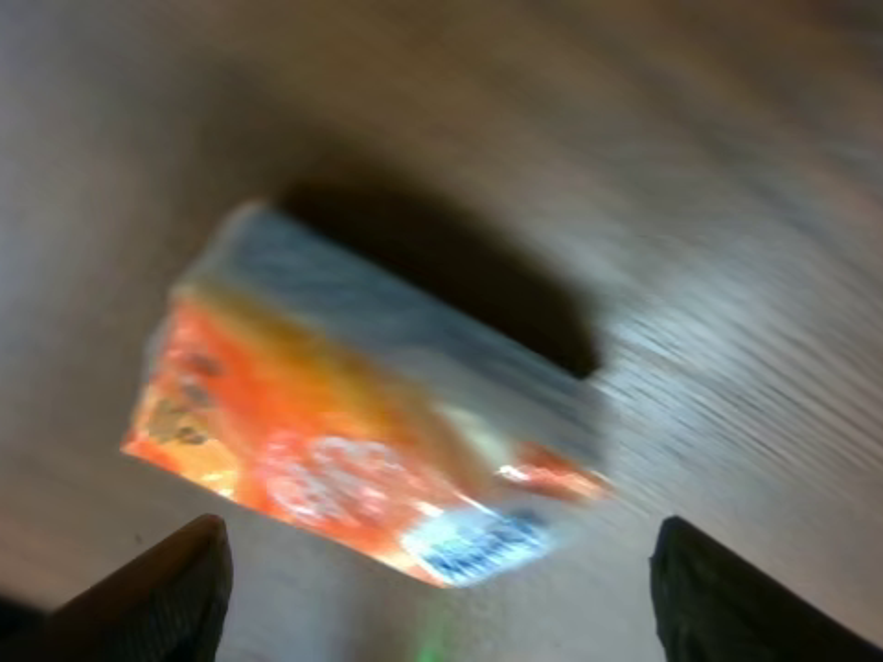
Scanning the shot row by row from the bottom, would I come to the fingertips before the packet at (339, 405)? yes
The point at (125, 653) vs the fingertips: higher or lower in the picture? lower
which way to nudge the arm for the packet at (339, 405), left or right left
